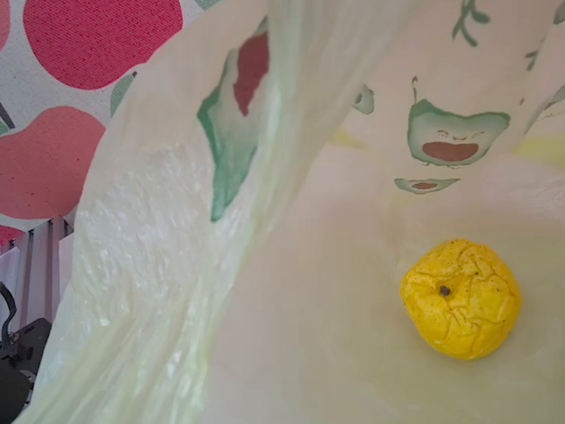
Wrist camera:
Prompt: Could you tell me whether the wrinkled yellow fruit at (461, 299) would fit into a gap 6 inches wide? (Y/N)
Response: Y

